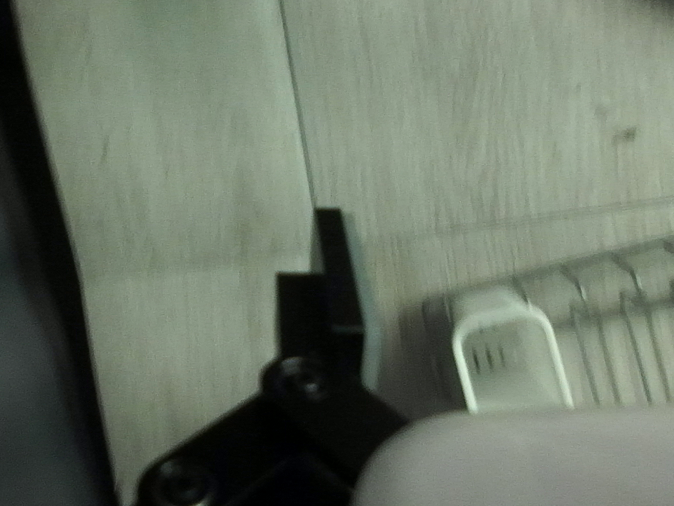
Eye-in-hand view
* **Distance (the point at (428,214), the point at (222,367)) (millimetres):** 149
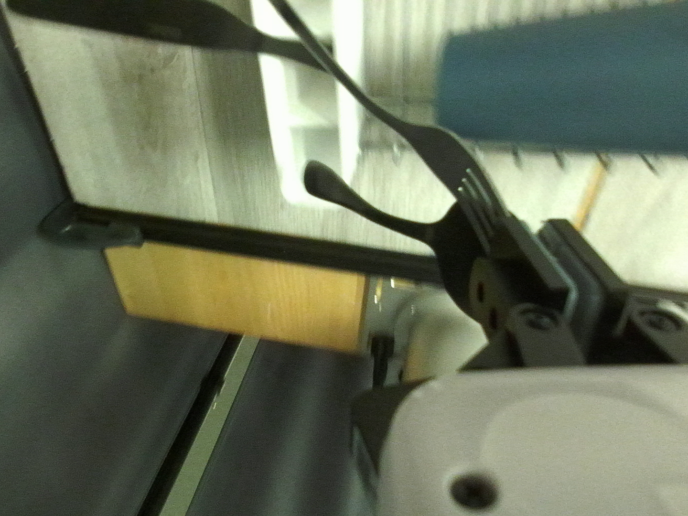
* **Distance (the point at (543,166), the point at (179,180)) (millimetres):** 298
